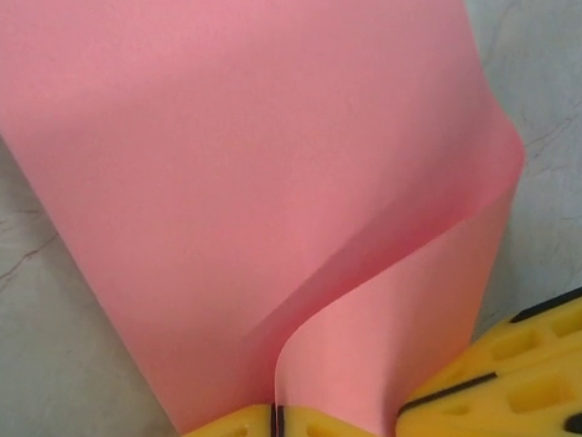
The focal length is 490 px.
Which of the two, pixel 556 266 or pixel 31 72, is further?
pixel 556 266

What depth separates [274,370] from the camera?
91 mm

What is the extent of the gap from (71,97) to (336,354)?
0.215 feet

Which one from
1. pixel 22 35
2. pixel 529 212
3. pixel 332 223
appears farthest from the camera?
pixel 529 212

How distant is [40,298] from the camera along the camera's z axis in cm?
7.0

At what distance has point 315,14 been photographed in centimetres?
9.2

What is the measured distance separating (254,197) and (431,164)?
0.145ft

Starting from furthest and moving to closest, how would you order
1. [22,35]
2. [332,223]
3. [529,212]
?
1. [529,212]
2. [332,223]
3. [22,35]

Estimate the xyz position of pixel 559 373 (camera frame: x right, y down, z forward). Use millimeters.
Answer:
(46, 27, 83)

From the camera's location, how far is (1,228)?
2.66 inches

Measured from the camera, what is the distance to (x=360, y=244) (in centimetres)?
10.0

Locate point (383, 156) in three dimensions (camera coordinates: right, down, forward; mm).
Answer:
(19, -13, 102)

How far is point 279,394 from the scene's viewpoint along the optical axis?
0.294ft

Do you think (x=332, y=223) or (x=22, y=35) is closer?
(x=22, y=35)

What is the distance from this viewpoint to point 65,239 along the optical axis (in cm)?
7.2

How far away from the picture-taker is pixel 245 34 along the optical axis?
8.5 cm

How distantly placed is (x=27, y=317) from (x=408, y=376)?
7.5cm

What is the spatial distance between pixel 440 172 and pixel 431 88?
0.060 ft

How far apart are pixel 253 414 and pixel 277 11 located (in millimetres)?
71

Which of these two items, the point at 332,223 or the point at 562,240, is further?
the point at 562,240

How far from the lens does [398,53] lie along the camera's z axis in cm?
10.2

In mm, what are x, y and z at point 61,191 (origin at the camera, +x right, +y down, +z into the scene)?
(-34, -4, 71)

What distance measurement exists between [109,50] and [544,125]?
0.359 ft
